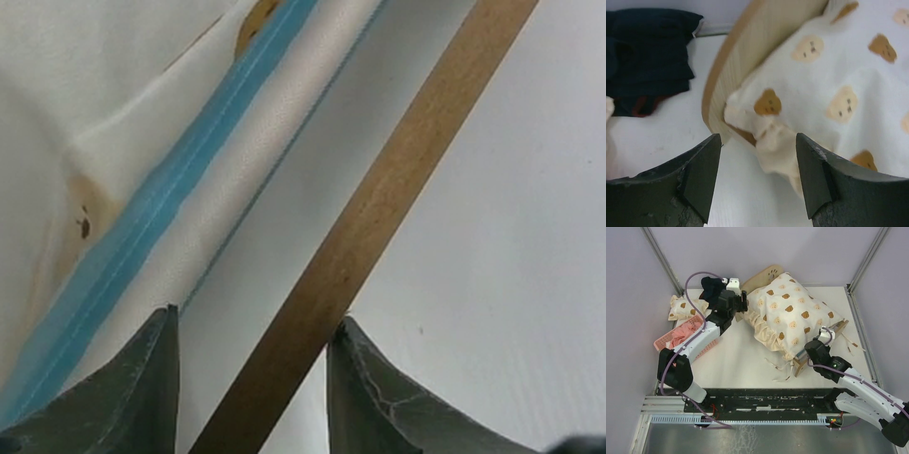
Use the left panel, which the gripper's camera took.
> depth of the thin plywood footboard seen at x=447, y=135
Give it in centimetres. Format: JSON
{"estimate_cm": 13.9}
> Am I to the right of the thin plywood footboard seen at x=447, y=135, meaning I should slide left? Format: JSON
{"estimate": false}
